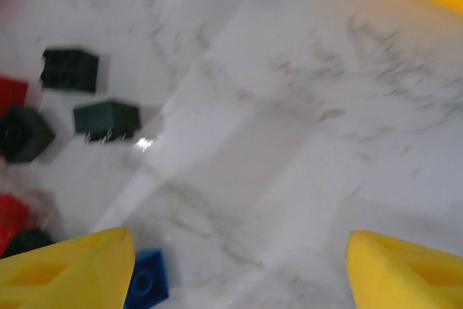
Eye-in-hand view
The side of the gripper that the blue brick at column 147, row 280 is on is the left.
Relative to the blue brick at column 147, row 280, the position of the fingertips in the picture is higher.
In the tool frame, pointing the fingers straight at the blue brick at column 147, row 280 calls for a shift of 5.9 centimetres left and 9.7 centimetres down.
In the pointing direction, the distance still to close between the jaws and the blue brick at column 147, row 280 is 6.4 centimetres.
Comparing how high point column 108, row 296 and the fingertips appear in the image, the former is lower.
